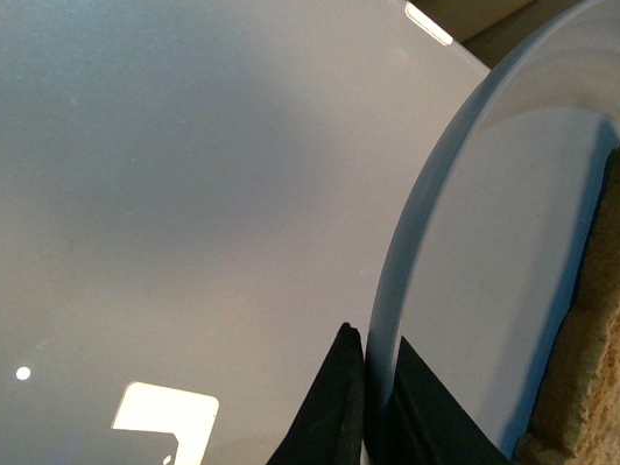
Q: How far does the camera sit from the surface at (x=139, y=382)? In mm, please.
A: 323 mm
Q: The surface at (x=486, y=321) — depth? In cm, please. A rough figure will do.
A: 13 cm
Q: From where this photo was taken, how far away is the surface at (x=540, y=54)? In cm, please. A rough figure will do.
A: 12 cm
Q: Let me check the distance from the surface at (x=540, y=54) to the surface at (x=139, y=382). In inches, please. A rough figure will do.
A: 12 in
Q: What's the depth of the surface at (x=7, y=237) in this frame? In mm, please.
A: 290 mm
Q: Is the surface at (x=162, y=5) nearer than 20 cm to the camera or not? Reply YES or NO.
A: NO
